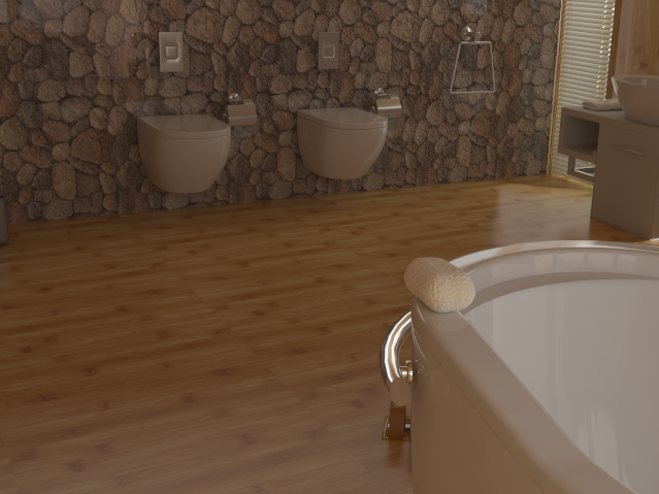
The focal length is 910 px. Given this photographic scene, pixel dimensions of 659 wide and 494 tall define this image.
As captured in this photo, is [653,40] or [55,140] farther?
[653,40]

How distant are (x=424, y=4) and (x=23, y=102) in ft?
7.43

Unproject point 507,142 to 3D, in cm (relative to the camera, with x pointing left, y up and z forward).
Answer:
(-114, 67, 579)

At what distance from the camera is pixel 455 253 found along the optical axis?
14.2 feet

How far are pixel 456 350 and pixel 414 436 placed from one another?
0.95 ft

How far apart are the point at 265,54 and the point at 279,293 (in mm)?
1699

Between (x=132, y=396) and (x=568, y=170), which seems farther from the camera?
(x=568, y=170)

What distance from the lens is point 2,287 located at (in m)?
3.79

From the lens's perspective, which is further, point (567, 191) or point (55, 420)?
point (567, 191)

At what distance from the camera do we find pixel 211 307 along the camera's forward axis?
11.8 feet

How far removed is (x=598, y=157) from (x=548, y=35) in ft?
3.94

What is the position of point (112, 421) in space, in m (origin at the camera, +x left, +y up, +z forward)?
(0.63, -0.51, 2.73)

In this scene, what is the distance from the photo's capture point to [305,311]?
11.7 ft

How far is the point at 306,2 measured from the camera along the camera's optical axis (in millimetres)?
4946

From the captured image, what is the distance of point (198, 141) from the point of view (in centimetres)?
437

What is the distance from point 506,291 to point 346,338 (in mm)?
1423

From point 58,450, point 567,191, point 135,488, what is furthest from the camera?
point 567,191

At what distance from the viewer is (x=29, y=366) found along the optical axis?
3.08 m

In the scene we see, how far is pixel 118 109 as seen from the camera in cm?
468

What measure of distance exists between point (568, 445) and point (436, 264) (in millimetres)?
452

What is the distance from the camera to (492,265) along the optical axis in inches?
77.9

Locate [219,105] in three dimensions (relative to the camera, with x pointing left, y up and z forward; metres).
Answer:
(0.58, 0.75, 4.90)

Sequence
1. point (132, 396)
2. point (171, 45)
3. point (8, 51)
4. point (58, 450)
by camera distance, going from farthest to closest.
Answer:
point (171, 45)
point (8, 51)
point (132, 396)
point (58, 450)
